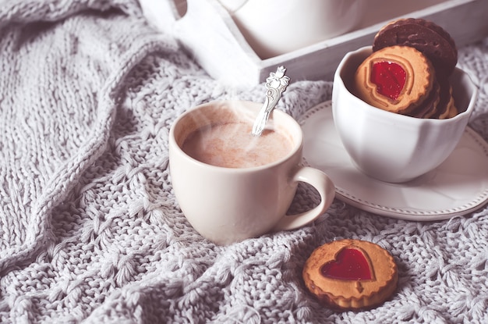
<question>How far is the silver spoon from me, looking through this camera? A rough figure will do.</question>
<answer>The distance between the lens and the silver spoon is 62 cm.</answer>
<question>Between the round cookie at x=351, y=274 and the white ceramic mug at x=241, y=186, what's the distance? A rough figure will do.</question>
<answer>The round cookie at x=351, y=274 and the white ceramic mug at x=241, y=186 sit about 10 cm from each other.</answer>
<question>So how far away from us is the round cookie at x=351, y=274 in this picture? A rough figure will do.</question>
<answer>The depth of the round cookie at x=351, y=274 is 59 cm.</answer>
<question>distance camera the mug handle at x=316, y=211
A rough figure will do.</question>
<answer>The mug handle at x=316, y=211 lies at roughly 62 cm from the camera.</answer>
